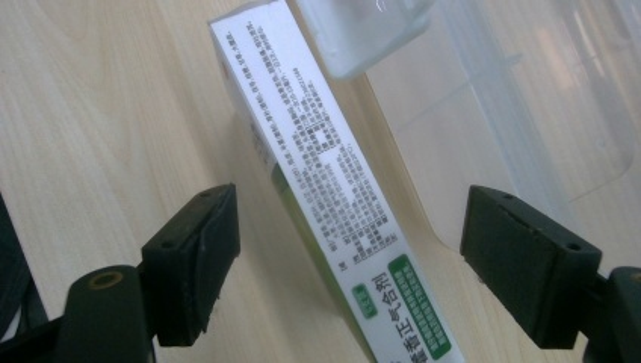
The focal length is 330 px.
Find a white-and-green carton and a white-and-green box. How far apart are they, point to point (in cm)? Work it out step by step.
White-and-green carton: pixel (325, 159), depth ≈ 10.8 cm
White-and-green box: pixel (333, 188), depth ≈ 10.8 cm
Difference in the image plane ≈ 1.0 cm
Depth difference = 10.8 - 10.8 = 0.0 cm
Distance = √(difference in the image plane² + depth difference²) = √(1.0² + 0.0²) = 1.0 cm
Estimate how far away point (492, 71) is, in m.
0.233
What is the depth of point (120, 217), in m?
0.185
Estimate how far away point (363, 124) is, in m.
0.214
